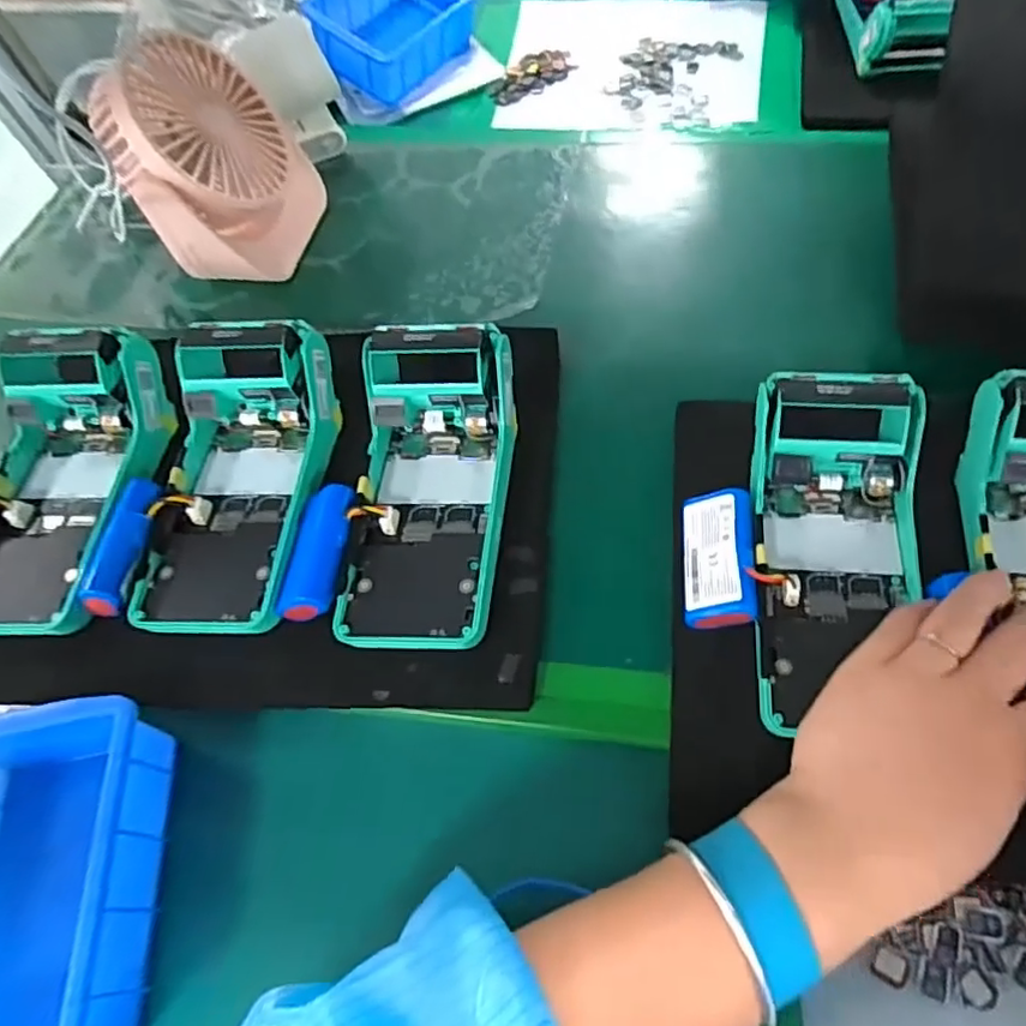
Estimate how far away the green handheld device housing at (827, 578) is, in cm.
31.7
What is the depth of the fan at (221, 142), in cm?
47.0
